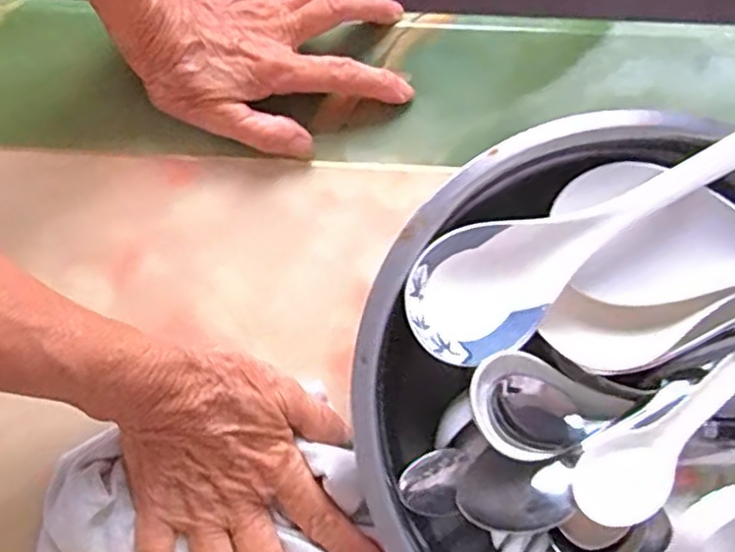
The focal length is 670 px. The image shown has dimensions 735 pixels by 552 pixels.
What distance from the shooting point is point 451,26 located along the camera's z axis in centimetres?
40.4

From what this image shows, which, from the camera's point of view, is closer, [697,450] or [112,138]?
[697,450]

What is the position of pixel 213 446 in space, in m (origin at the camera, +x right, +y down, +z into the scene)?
(-0.073, 0.080, 0.313)

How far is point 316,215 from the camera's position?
377 millimetres

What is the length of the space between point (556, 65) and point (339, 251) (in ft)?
0.55

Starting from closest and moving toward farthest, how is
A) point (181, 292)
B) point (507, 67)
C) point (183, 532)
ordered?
1. point (183, 532)
2. point (181, 292)
3. point (507, 67)

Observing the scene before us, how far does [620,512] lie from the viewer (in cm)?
30.3

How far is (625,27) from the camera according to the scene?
417 millimetres

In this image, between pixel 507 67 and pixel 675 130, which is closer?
pixel 675 130

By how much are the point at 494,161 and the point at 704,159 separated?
0.10 m

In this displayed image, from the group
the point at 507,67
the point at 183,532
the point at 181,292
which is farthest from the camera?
the point at 507,67

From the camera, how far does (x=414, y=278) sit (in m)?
0.32

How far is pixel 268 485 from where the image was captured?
323mm

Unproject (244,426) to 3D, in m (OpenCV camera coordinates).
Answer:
(-0.058, 0.071, 0.315)

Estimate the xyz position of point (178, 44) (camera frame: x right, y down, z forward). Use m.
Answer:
(-0.100, -0.122, 0.343)

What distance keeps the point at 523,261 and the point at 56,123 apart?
0.879 ft

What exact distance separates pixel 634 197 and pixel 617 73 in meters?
0.10

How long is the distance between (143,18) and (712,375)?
0.32 meters

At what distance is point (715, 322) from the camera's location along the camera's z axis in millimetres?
337

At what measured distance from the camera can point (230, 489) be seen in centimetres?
32.1

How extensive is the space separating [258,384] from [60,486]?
113mm

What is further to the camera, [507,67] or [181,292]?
[507,67]

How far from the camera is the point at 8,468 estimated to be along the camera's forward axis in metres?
0.34
